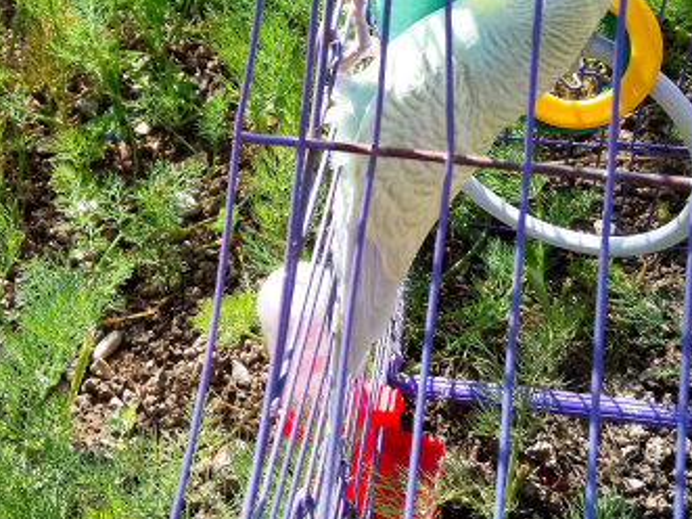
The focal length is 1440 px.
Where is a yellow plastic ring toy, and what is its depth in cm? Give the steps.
Pixel: (630, 78)
Edge pixels: (567, 128), (655, 17)
Apparent size = √((655 − 567)² + (128 − 17)²) = 142 px
Real size ≈ 4.9 cm
Depth = focal length × real size ÷ apparent size = 1440 × 4.9 ÷ 142 = 49.7 cm
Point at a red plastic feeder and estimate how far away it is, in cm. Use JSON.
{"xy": [394, 463], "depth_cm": 57.9}
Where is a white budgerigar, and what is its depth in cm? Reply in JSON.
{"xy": [473, 97], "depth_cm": 43.6}
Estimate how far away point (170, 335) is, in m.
0.664
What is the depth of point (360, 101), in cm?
43.5
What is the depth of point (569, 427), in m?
0.604
